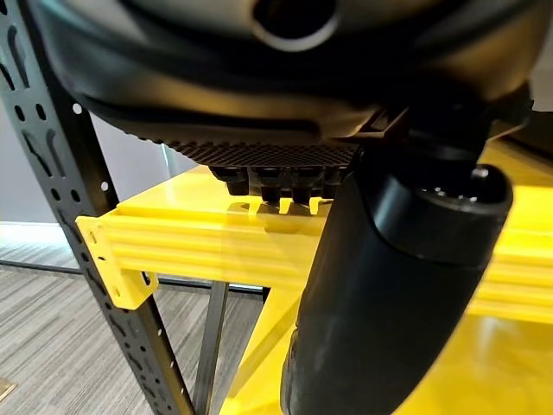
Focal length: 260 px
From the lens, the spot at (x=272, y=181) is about 4 inches away.
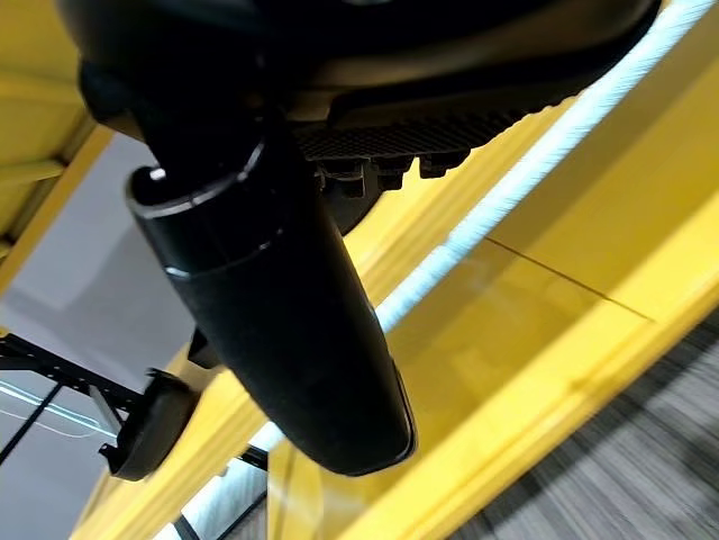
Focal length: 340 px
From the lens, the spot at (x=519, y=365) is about 24 inches away.
